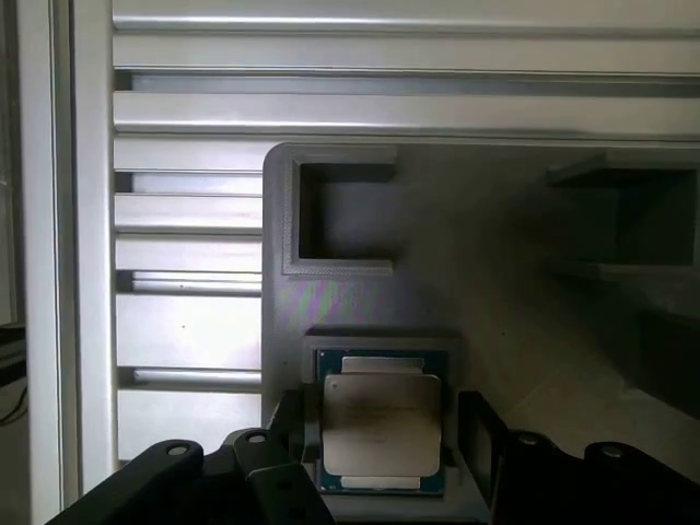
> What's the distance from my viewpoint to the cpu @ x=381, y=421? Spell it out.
Fifteen centimetres.
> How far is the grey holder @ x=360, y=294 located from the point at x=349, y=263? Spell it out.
Four centimetres.
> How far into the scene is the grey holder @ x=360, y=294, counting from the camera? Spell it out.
Sixteen centimetres.
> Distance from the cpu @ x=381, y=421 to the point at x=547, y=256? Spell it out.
Nine centimetres.
